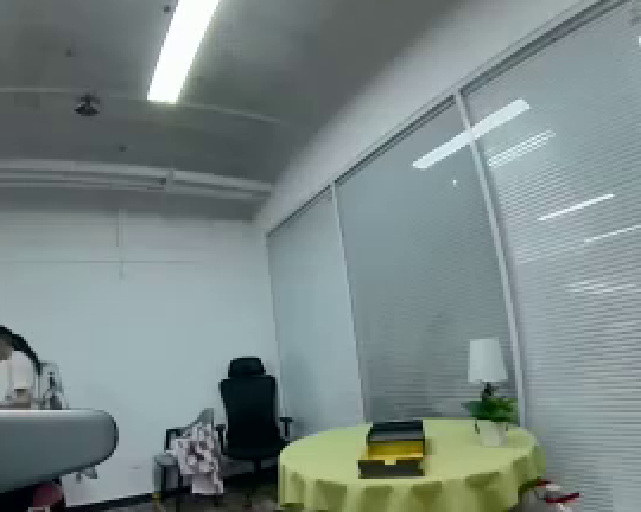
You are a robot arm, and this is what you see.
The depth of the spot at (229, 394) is 288.7 centimeters.
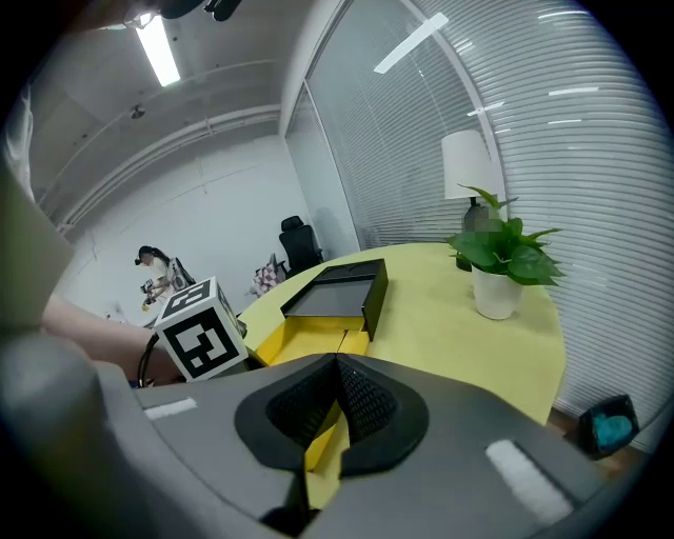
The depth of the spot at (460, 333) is 22.4 centimeters.
